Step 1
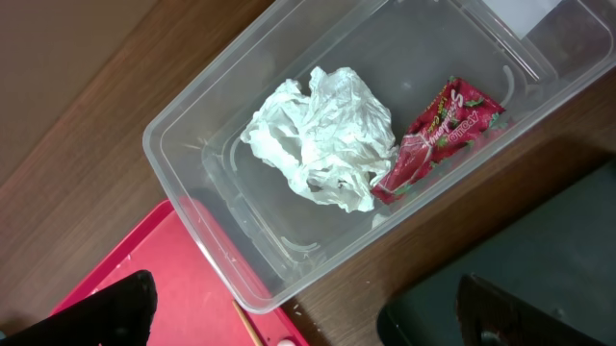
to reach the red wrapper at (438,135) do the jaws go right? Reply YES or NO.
YES.
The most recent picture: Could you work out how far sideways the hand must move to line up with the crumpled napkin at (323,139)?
Right by 15 mm.
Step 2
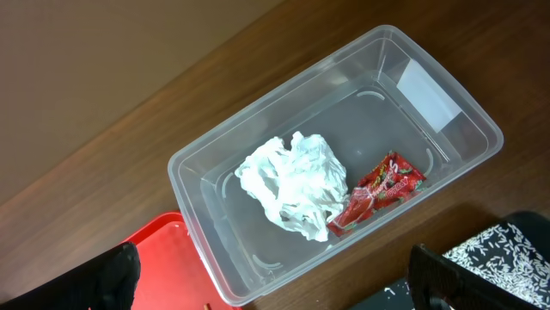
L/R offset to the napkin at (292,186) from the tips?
Right by 24 mm.
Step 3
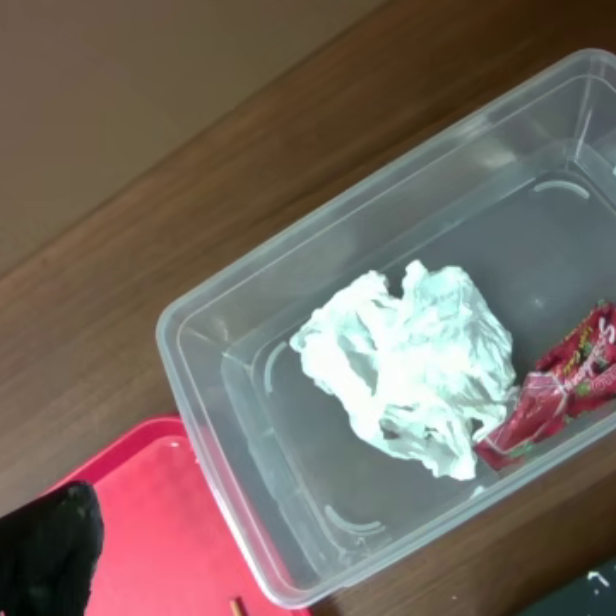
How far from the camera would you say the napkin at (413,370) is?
357 mm.
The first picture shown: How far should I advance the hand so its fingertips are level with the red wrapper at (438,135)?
205 mm.
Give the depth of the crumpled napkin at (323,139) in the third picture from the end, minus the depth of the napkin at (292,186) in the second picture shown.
-67 mm.
